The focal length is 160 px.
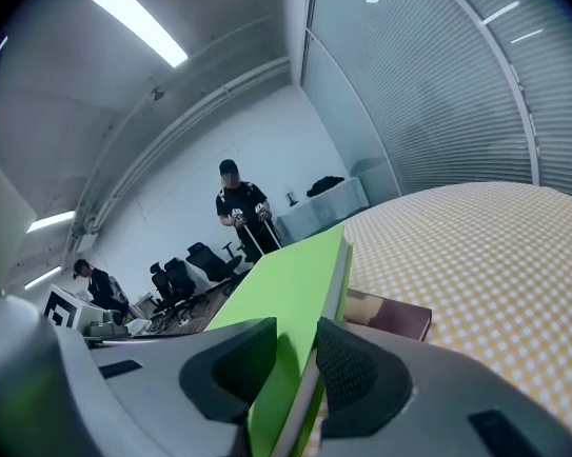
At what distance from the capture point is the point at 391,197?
4.651ft

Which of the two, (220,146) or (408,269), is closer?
(408,269)

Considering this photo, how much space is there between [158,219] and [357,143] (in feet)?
11.556

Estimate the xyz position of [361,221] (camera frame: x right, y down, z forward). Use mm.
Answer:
(299, -30, 593)

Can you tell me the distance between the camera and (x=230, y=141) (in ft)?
7.831

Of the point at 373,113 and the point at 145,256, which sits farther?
the point at 145,256

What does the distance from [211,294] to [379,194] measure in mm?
3253

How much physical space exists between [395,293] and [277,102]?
114.35 inches

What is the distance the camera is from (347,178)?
2.336m

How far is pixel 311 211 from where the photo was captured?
6.801ft

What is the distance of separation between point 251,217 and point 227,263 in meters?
1.271

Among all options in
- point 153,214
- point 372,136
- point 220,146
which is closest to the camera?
point 372,136

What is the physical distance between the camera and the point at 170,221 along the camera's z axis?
8.855 ft

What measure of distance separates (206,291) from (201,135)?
2.918 metres

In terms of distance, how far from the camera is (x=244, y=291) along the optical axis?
175mm

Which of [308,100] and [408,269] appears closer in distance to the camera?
[408,269]

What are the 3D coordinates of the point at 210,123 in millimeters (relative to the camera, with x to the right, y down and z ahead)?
(-1266, -1755, 2312)

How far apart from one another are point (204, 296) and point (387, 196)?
346.6 centimetres

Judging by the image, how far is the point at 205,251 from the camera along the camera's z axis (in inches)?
101.84

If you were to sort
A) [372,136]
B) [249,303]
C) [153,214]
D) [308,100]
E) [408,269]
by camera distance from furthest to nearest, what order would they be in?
[153,214] > [308,100] > [372,136] > [408,269] > [249,303]

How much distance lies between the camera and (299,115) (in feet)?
7.276

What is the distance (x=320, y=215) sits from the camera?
2083mm

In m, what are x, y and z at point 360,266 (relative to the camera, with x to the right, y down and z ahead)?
(0.175, 0.089, 0.345)
